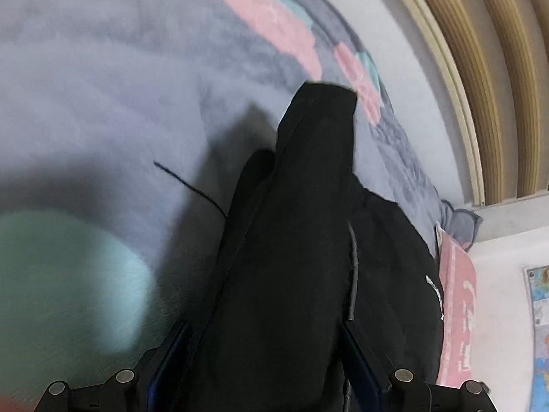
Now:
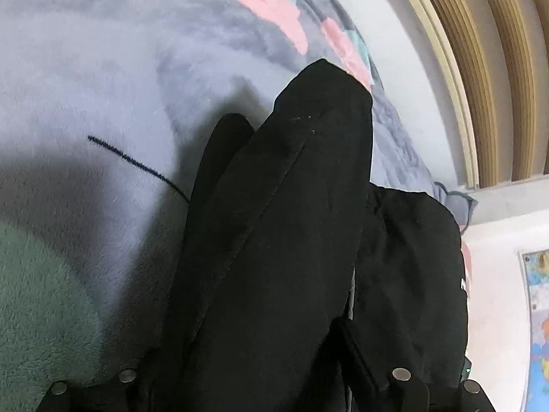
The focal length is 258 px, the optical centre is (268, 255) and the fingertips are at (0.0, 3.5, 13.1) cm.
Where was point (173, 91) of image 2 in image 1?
[214, 124]
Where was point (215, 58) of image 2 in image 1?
[245, 93]
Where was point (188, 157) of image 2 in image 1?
[228, 183]
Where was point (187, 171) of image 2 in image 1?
[227, 194]
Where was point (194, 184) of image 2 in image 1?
[230, 204]
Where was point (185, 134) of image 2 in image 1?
[226, 162]
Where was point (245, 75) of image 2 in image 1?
[264, 103]
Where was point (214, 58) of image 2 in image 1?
[244, 93]
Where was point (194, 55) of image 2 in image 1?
[228, 91]
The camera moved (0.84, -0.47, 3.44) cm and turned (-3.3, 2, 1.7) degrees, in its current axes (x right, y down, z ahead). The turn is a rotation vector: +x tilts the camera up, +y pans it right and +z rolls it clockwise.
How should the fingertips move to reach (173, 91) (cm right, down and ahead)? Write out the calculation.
Same point in image 1: (214, 124)
Lens distortion: too large to triangulate
Depth ≈ 11.3 cm
Right of the camera ≈ -5.2 cm
Down from the camera ≈ -9.0 cm
Offset = (right, down, depth) - fingertips = (-5.2, -9.0, 11.3) - (0.0, 3.5, 13.1) = (-5.2, -12.5, -1.8) cm
Between the fingers? no
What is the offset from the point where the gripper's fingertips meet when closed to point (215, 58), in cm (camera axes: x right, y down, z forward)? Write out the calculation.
Same point in image 1: (245, 93)
Lens distortion: too large to triangulate
Depth ≈ 14.2 cm
Right of the camera ≈ -3.8 cm
Down from the camera ≈ -14.2 cm
Offset = (right, down, depth) - fingertips = (-3.8, -14.2, 14.2) - (0.0, 3.5, 13.1) = (-3.8, -17.7, 1.1) cm
Between the fingers? no
